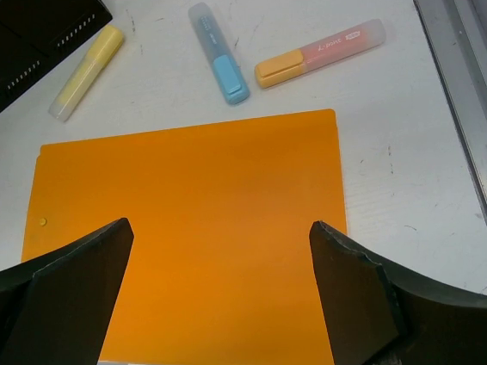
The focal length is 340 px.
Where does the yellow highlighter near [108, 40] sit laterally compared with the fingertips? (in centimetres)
12.9 centimetres left, approximately.
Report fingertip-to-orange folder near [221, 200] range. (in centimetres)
About 15.4 centimetres.
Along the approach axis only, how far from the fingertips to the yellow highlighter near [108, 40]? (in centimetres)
I'd say 26.7 centimetres.
